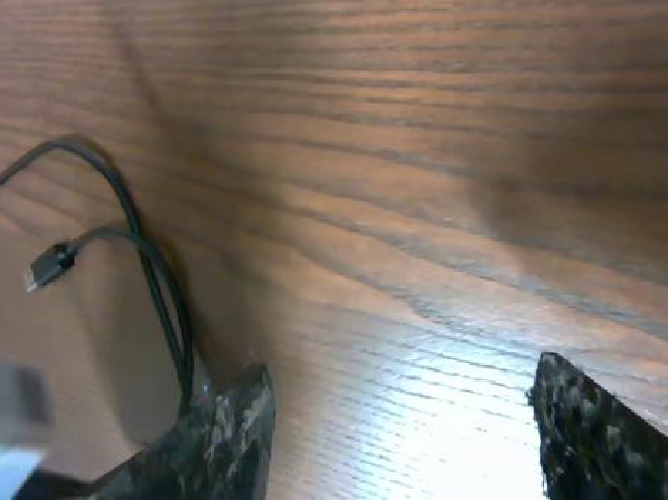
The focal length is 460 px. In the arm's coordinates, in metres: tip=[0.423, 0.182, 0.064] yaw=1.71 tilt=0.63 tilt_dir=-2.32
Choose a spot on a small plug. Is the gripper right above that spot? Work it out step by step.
Small plug: pixel (42, 267)
Spot straight below the gripper: (480, 351)
Offset right in the picture ≈ -0.253 m
Offset up in the picture ≈ 0.027 m
Picture right, in the arm's axes = (cos(yaw), sin(yaw)) = (cos(1.71), sin(1.71)) = (-0.139, 0.990)
Picture up, in the arm's axes = (-sin(yaw), cos(yaw)) = (-0.990, -0.139)
Move = offset right × picture right + offset up × picture up = -0.253 × (-0.139, 0.990) + 0.027 × (-0.990, -0.139) = (0.008, -0.254) m
Target = tip + move = (0.423, 0.182) + (0.008, -0.254) = (0.431, -0.072) m
Length of the move = √(0.008² + (-0.254)²) = 0.254 m
Lined up (within 0.02 m)? 0.254 ≥ 0.02, so no
